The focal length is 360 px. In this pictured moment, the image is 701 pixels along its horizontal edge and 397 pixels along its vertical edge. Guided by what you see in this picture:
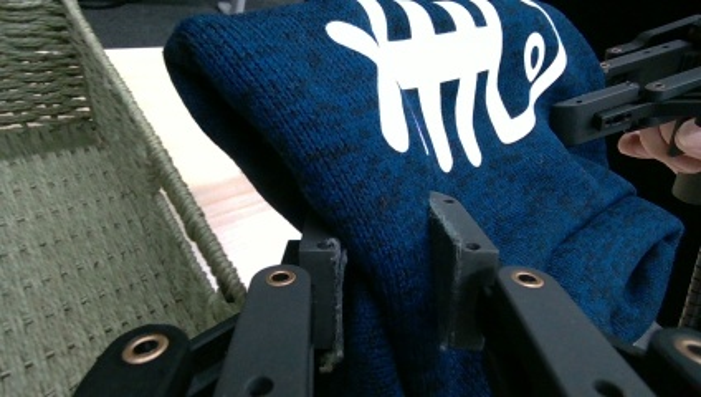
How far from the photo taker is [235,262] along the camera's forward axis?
0.966 feet

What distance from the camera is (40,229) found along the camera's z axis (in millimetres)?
250

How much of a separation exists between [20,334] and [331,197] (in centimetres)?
24.6

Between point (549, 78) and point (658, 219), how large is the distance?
0.318 feet

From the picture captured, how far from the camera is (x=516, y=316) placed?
0.195ft

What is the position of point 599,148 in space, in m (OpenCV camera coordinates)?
(0.148, -0.030, 0.212)

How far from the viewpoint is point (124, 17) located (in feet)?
4.92

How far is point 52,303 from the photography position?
22.7cm

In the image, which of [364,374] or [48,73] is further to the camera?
[48,73]

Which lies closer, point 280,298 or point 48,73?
point 280,298

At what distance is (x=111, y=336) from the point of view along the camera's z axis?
0.23 metres

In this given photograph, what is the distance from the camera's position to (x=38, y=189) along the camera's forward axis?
267mm

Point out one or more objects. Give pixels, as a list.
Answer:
- sweater (467, 202)

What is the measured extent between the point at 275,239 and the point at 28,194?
0.18m

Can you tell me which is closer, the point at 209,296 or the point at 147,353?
the point at 147,353

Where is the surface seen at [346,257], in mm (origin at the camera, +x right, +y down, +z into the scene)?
(-1, 14, 84)

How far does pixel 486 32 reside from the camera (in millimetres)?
145

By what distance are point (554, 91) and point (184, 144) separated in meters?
0.32
